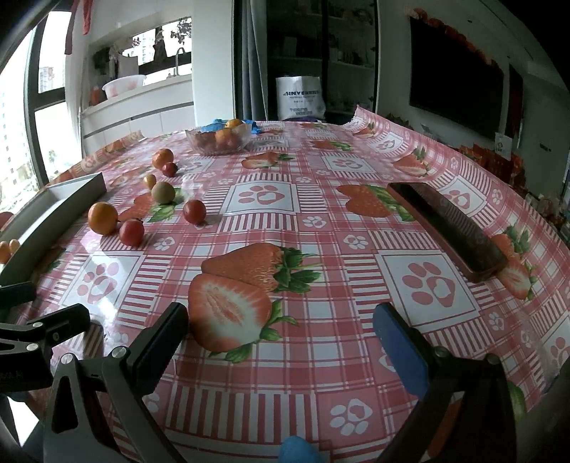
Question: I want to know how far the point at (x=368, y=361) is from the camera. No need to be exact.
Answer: roughly 9 cm

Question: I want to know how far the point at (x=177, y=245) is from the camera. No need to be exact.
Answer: roughly 17 cm

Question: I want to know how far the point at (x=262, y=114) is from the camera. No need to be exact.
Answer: roughly 121 cm

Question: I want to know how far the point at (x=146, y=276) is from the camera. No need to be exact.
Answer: roughly 14 cm

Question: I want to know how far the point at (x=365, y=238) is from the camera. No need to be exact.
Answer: roughly 17 cm

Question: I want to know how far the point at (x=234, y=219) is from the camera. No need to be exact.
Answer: roughly 19 cm

